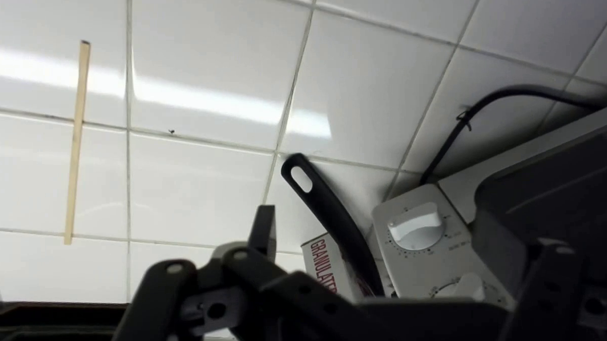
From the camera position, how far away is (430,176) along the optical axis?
342 millimetres

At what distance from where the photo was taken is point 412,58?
10.88 inches

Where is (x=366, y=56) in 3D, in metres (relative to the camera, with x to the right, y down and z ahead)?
(0.046, -0.084, 0.271)

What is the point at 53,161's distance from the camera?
11.47 inches

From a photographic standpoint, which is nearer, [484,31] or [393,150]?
[484,31]

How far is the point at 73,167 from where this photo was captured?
29.6cm

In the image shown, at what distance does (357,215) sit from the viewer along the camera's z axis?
36.0 centimetres

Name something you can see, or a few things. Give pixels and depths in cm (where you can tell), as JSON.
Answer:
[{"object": "black cord", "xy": [452, 138]}, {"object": "box", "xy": [323, 262], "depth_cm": 34.5}, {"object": "thin stick", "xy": [77, 144], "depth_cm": 28.5}, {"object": "black handle", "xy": [334, 215], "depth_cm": 34.0}]

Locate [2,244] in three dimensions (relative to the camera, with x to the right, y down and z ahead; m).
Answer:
(-0.268, 0.066, 0.332)

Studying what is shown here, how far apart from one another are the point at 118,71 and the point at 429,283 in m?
0.265

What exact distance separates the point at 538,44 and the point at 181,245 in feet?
1.143

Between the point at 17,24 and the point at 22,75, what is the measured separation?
34 millimetres

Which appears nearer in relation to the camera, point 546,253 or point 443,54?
point 546,253

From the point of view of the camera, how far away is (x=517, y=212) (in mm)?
268

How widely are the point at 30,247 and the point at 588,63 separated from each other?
502 millimetres

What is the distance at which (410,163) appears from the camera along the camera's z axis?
13.05 inches

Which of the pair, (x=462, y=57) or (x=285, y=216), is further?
(x=285, y=216)

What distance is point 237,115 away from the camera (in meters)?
0.286
